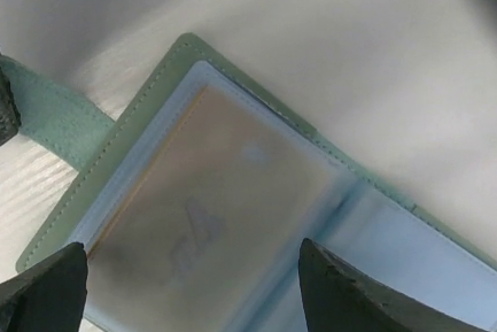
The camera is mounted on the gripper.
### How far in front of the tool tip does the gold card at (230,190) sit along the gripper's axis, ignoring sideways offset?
Approximately 19mm.

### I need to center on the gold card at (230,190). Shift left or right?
Right.

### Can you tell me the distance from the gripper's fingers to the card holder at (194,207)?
Approximately 15mm.

